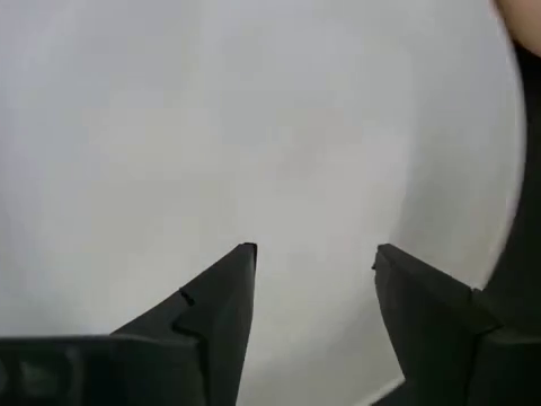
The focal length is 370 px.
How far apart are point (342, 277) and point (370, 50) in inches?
3.71

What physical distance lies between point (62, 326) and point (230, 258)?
107mm

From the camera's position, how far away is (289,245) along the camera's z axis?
150 millimetres

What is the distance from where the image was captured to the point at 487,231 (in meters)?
0.12

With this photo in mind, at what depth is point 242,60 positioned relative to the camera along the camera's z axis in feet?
0.56

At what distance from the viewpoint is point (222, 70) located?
17.1cm

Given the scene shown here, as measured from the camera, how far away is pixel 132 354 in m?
0.04

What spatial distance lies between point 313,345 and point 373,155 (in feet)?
0.26

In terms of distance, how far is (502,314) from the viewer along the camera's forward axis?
6.3 cm

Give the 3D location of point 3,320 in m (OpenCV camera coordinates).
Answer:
(-0.111, 0.049, 0.157)

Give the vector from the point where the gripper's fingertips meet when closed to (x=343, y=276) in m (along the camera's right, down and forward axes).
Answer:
(0.013, 0.012, 0.035)

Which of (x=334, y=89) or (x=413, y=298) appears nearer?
(x=413, y=298)

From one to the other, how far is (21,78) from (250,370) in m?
0.17

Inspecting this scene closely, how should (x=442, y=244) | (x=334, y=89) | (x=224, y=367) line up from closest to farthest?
1. (x=224, y=367)
2. (x=442, y=244)
3. (x=334, y=89)

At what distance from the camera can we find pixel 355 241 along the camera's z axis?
143 millimetres

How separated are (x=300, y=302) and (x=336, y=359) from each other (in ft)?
0.08

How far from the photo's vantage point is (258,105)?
16.5cm

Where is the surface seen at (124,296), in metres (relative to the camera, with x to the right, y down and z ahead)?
(-0.063, 0.040, 0.160)

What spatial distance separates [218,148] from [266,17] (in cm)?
6.4

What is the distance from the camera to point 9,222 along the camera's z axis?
0.17 m

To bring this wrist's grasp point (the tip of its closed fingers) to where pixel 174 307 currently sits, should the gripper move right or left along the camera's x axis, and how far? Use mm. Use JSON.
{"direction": "left", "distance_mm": 33}

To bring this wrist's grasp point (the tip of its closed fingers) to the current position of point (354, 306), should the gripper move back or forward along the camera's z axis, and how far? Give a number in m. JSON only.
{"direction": "forward", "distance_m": 0.032}

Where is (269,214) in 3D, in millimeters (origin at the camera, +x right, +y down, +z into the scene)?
(0, 5, 154)

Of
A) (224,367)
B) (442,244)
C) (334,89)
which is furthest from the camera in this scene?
(334,89)

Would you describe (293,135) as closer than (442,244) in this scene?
No

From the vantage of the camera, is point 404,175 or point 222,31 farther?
point 222,31

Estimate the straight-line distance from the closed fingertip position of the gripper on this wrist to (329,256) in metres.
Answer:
0.04
